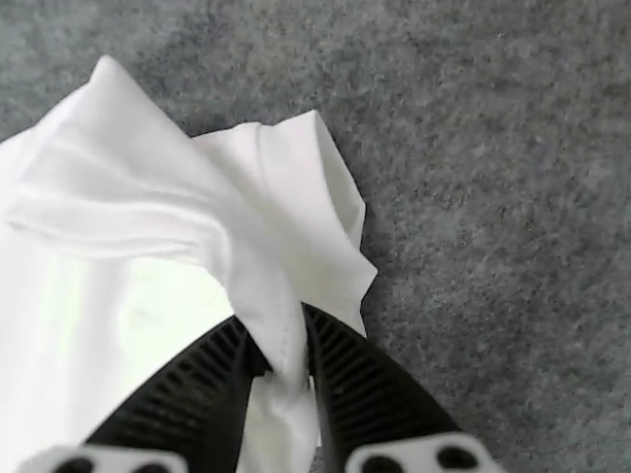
From where this photo was taken, how far away is pixel (x=610, y=31)?
a: 15 centimetres
b: 2 centimetres
c: 8 centimetres
d: 5 centimetres
a
For this image, is pixel (x=217, y=441) less than 3.5 centimetres away from the camera?
a: No
b: Yes
a
What distance is there between pixel (x=480, y=329) and pixel (x=326, y=109)?
a: 5 centimetres
b: 1 centimetre
c: 3 centimetres
d: 10 centimetres
d
How much farther from the camera is pixel (x=499, y=278) than pixel (x=316, y=26)? No need to be exact.
3 centimetres
What's the camera depth reading for pixel (x=2, y=55)?
a: 14 centimetres
b: 30 centimetres
a
